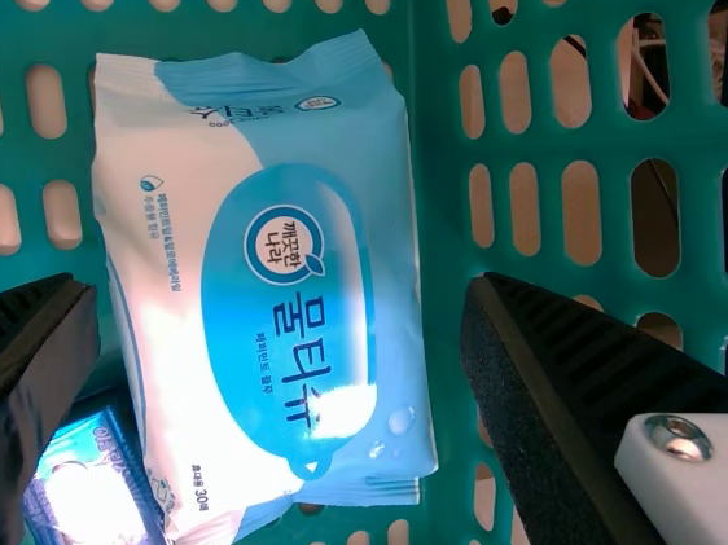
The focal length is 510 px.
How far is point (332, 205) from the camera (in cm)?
13.9
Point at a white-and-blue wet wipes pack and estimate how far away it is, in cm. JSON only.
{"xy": [251, 179], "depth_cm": 13.4}
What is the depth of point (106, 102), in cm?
14.8
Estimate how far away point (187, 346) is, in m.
0.135
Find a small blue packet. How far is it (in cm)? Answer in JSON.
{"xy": [90, 509], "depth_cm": 15.1}
